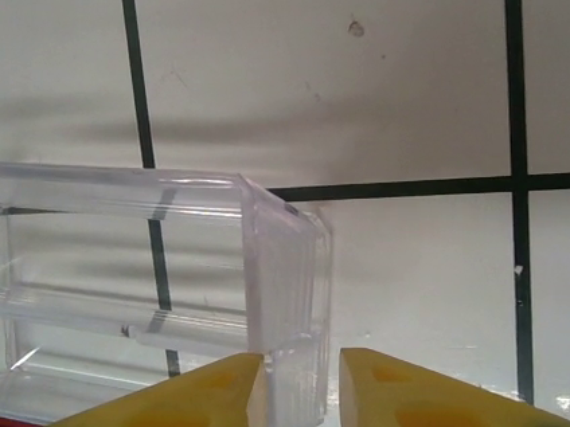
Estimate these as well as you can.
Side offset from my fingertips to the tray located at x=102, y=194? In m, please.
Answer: Approximately 0.058 meters to the left.
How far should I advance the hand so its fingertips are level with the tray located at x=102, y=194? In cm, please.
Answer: 7.1 centimeters.
